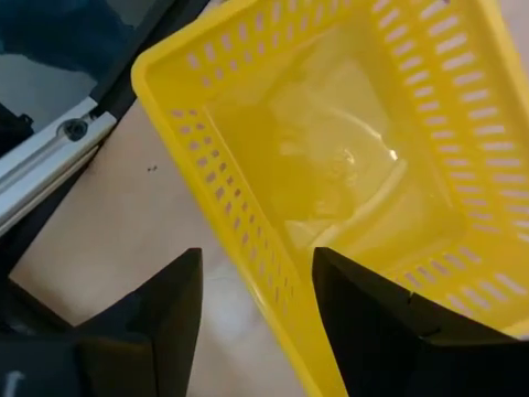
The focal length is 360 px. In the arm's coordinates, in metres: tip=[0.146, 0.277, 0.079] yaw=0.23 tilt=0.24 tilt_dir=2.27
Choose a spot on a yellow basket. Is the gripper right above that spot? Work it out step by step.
Yellow basket: at (343, 109)
Going straight down, the gripper lands at: (258, 232)
Error right in the picture ≈ 0.040 m
Error up in the picture ≈ 0.054 m
Picture right, in the arm's axes = (cos(yaw), sin(yaw)) = (cos(0.23), sin(0.23)) = (0.974, 0.228)
Picture up, in the arm's axes = (-sin(yaw), cos(yaw)) = (-0.228, 0.974)
Move = error right × picture right + error up × picture up = 0.040 × (0.974, 0.228) + 0.054 × (-0.228, 0.974) = (0.027, 0.062) m
New position = tip + move = (0.146, 0.277) + (0.027, 0.062) = (0.173, 0.339) m
Length of the move = √(0.027² + 0.062²) = 0.068 m
Lined up (within 0.02 m)? 0.068 ≥ 0.02, so no
